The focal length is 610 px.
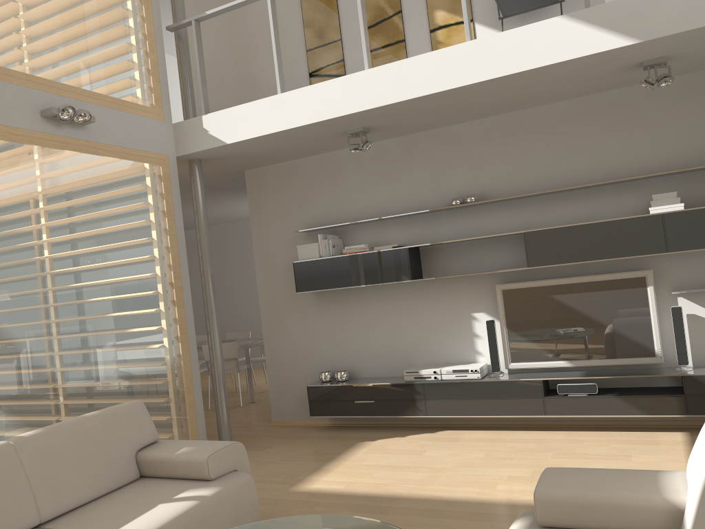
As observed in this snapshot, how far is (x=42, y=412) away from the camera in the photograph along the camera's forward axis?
13.2ft

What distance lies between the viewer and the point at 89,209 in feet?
15.0

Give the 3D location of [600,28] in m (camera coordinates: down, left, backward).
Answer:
(-1.51, -1.59, -3.92)

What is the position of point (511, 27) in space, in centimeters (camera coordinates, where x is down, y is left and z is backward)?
(-203, -136, -523)

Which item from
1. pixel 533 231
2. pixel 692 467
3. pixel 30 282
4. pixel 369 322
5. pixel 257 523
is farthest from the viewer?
pixel 369 322

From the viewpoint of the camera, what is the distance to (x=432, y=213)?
5598 mm

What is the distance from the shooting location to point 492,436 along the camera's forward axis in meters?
5.07

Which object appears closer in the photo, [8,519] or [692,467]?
[692,467]

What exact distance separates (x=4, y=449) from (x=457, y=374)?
348cm

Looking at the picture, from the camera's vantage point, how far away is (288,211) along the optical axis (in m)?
6.27

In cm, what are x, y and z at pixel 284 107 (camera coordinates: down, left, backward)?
(-128, 55, -497)

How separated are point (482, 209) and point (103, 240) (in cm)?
315

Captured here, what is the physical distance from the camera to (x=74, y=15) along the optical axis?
183 inches

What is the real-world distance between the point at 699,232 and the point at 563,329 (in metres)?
1.26

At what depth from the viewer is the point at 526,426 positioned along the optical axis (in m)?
5.25

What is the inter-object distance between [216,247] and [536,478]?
8.49 metres

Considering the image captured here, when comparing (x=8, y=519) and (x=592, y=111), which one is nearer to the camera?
(x=8, y=519)

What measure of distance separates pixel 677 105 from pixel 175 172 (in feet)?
13.7

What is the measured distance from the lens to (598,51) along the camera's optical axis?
3926 millimetres

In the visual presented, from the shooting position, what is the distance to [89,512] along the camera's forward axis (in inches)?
120

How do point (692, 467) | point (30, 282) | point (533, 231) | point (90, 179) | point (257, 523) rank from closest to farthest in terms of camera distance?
1. point (692, 467)
2. point (257, 523)
3. point (30, 282)
4. point (90, 179)
5. point (533, 231)

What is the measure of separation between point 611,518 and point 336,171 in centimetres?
439

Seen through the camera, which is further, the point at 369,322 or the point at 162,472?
the point at 369,322
